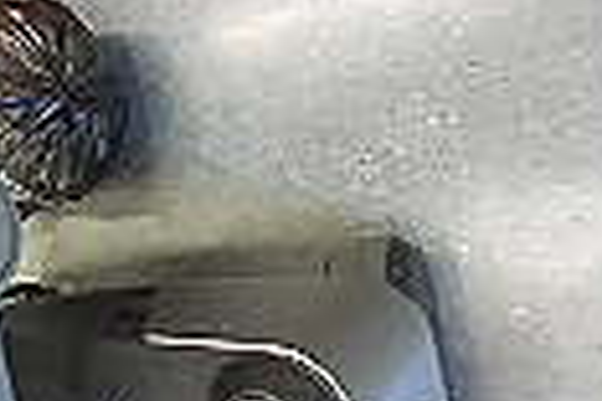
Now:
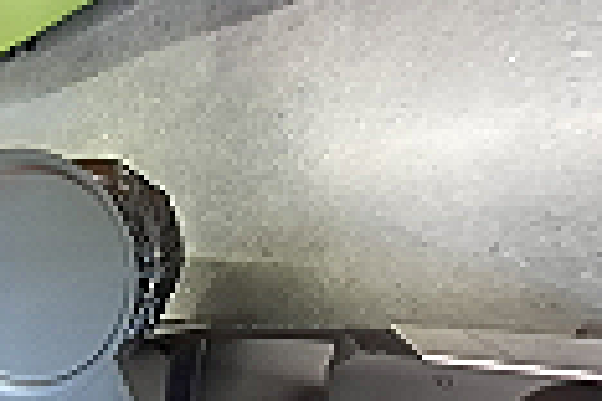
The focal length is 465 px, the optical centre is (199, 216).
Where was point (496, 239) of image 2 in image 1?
[279, 159]
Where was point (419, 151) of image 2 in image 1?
[205, 72]
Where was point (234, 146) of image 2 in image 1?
hidden
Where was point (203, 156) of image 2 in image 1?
hidden
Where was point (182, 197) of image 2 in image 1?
hidden
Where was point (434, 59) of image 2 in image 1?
out of view
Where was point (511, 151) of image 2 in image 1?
[284, 63]
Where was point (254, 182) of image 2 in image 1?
hidden
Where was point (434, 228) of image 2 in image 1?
[228, 155]
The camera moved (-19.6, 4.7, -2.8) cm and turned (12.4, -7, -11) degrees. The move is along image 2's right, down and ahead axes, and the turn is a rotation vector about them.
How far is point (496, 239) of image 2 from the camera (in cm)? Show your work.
Match in image 1: (279, 159)
Lens distortion: small
Corrected for the turn = (279, 159) rotated by (-12.4, 7, 11) degrees = (339, 282)
Parallax in x = 339 - 496 = -157 px
Pixels from centre = 339 - 199 = 140 px
Depth = (focal length * move right - pixels from centre * move ahead) / parallax = (465 * (-19.6) - 140 * (-2.8)) / (-157) = (-9114 - (-392)) / (-157) = -8722 / (-157) = 55.6 cm
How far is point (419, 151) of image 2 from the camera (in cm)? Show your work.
Match in image 1: (205, 72)
Lens distortion: small
Corrected for the turn = (205, 72) rotated by (-12.4, 7, 11) degrees = (278, 184)
Parallax in x = 278 - 419 = -141 px
Pixels from centre = 278 - 199 = 79 px
Depth = (focal length * move right - pixels from centre * move ahead) / parallax = (465 * (-19.6) - 79 * (-2.8)) / (-141) = (-9114 - (-221.2)) / (-141) = -8892.8 / (-141) = 63.1 cm
